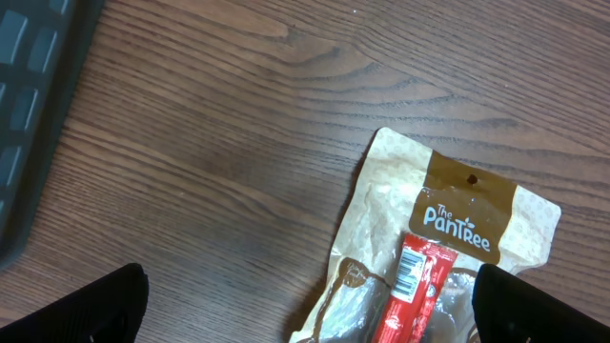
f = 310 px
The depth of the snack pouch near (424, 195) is 219 mm.
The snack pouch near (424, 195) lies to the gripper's right.
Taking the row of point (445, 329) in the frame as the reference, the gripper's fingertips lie above it.
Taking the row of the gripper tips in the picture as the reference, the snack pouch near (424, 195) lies above it.
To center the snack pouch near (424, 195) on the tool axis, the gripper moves 85 mm to the right and 39 mm down.
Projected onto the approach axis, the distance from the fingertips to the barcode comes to 92 mm.
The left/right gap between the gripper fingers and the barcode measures 73 mm to the right.
